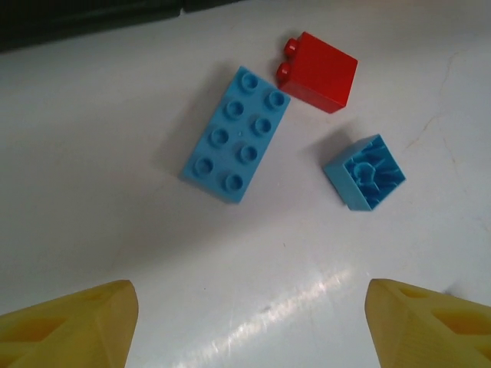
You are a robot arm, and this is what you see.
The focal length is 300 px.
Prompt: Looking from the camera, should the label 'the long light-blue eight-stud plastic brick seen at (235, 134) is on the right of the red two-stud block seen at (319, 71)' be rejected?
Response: yes

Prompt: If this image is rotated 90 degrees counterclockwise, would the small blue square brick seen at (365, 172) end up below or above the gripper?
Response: above

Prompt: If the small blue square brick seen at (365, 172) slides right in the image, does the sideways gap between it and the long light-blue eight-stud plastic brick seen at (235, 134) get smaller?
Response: no

